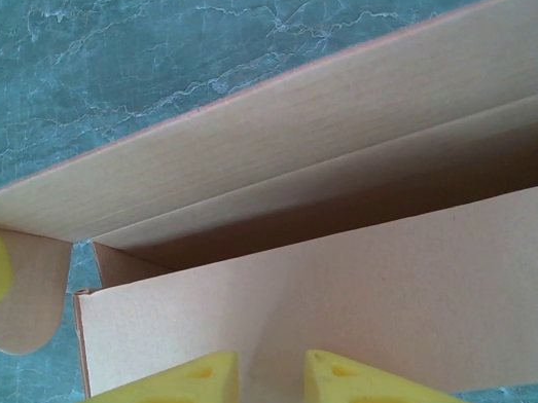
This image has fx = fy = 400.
[request] how far ahead along the gripper direction is the box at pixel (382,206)
[reply] 0.045 m
[request] Please give the horizontal and the vertical move that line up the jaws with the box.
[reply] 0.034 m right / 0.021 m up
